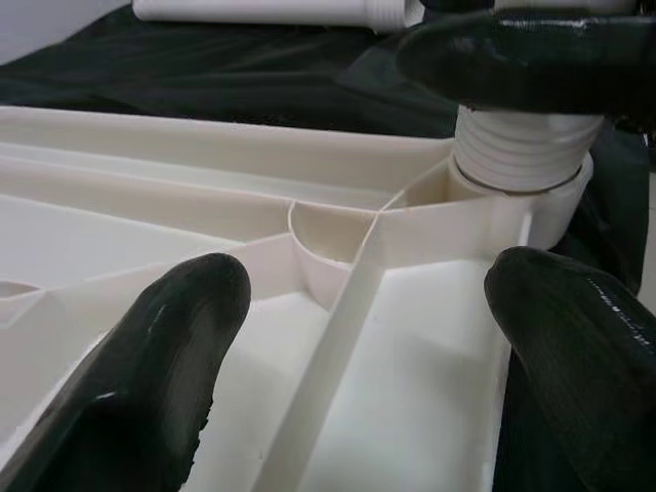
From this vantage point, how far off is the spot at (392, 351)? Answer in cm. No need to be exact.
16 cm
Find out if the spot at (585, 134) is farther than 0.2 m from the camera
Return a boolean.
false
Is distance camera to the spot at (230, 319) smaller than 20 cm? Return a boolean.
true
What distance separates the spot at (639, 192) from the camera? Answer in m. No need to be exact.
0.22 m
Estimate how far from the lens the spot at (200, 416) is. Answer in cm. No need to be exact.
7 cm
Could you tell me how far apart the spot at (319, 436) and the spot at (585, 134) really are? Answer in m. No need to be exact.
0.14 m
